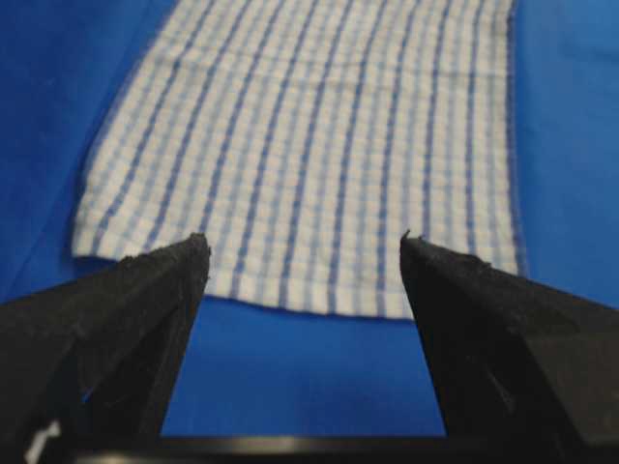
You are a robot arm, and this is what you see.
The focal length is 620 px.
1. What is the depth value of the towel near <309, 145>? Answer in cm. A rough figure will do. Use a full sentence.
The camera depth at the towel near <309, 145> is 40cm.
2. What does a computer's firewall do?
It monitors network traffic and blocks connections that aren't allowed.
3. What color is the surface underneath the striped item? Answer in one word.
Blue
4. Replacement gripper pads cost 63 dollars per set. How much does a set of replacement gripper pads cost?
63 dollars
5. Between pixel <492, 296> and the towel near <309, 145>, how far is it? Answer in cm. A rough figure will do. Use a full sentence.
Pixel <492, 296> lies at a distance from the towel near <309, 145> of about 30cm.
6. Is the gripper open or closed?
The gripper is open.
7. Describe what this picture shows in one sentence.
A striped cloth lies spread out on a blue surface, with two dark gripper fingers in the foreground.
